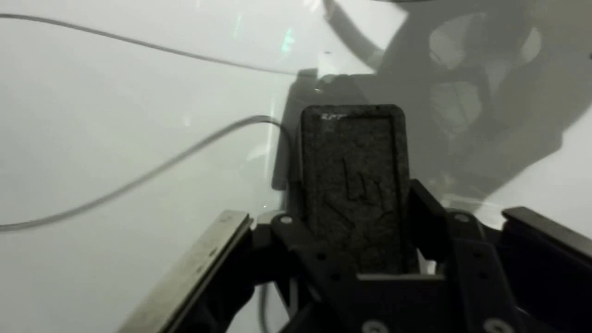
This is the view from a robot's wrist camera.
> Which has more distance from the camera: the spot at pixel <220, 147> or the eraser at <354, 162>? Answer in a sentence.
My answer is the spot at pixel <220, 147>.
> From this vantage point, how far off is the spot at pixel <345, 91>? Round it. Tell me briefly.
8in, roughly.
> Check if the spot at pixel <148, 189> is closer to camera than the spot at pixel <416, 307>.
no
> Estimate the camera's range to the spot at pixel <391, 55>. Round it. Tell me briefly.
Estimated at 8in.
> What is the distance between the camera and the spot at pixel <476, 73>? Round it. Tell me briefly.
About 8in from the camera.
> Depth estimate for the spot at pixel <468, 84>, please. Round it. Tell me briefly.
Around 8in.
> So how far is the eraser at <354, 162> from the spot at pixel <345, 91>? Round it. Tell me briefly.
Approximately 2in.
